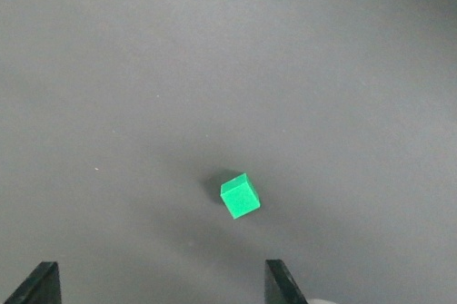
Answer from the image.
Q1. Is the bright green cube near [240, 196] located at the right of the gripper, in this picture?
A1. yes

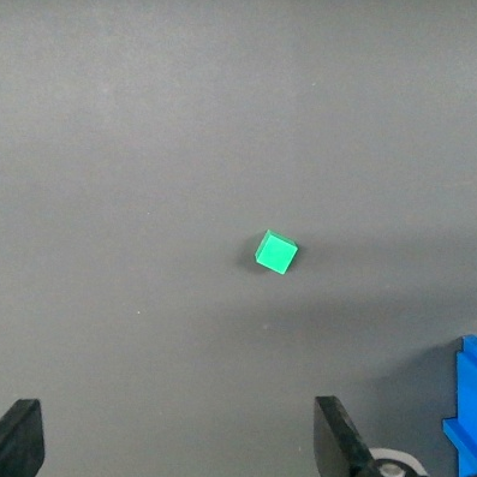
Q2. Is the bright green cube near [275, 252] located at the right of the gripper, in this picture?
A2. yes

